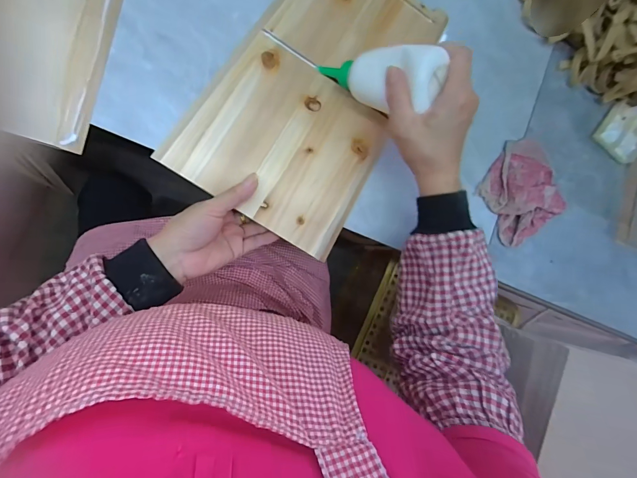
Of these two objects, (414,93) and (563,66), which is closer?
(414,93)

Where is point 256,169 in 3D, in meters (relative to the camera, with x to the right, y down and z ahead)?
(-0.073, -0.082, 0.386)

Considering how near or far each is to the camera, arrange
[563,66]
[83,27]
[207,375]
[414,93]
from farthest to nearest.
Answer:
1. [563,66]
2. [83,27]
3. [414,93]
4. [207,375]

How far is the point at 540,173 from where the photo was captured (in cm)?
44.7

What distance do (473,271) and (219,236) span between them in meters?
0.283

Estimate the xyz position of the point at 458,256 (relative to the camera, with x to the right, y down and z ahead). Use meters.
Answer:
(0.140, 0.018, 0.325)

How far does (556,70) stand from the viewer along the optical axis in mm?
484

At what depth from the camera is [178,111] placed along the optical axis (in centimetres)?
39.0

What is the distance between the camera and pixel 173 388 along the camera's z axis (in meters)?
0.175

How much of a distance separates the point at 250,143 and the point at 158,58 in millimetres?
151

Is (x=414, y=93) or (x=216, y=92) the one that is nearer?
(x=414, y=93)

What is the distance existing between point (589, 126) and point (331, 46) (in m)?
0.411

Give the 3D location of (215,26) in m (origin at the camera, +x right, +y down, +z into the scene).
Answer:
(-0.127, -0.261, 0.401)

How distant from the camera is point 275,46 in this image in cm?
39.2

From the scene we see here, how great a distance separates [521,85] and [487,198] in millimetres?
180

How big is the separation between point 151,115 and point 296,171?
0.182m

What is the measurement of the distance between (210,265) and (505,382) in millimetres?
320

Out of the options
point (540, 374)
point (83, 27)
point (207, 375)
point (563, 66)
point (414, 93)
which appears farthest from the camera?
point (563, 66)

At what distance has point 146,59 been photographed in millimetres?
386

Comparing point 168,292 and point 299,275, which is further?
point 299,275

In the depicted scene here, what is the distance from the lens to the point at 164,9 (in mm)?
390

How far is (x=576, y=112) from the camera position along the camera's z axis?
1.611 ft

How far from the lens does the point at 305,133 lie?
399 millimetres
